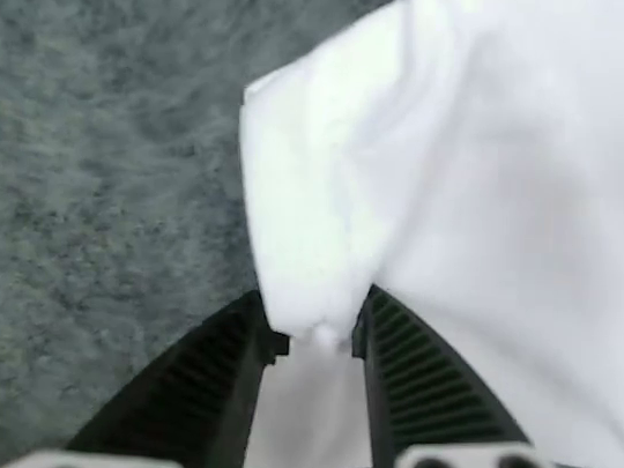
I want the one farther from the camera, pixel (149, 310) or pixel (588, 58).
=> Pixel (149, 310).
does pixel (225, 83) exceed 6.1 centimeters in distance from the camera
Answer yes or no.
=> Yes.
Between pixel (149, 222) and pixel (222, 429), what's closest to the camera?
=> Pixel (222, 429).
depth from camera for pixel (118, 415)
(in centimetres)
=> 8.8 centimeters.
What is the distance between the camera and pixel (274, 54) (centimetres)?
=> 10.0 centimeters.
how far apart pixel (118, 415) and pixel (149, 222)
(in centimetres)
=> 4.2 centimeters.
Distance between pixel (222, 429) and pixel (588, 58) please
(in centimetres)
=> 9.6 centimeters.
